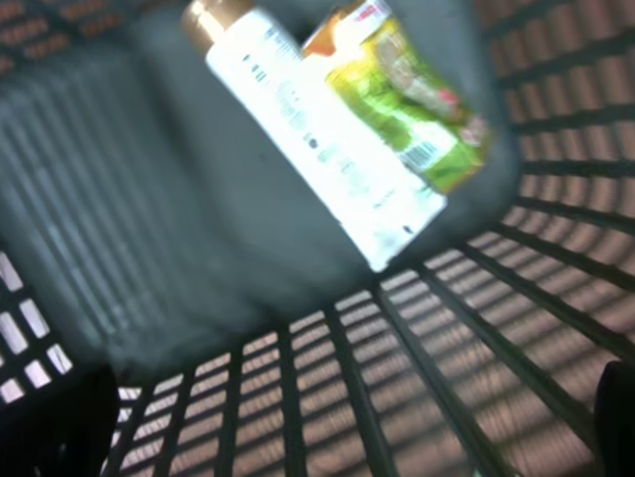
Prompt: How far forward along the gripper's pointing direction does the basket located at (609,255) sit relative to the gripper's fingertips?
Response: 135 millimetres.

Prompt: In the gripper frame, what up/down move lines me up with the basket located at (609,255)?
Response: 45 millimetres down.

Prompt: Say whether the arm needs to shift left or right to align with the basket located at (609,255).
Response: Right.

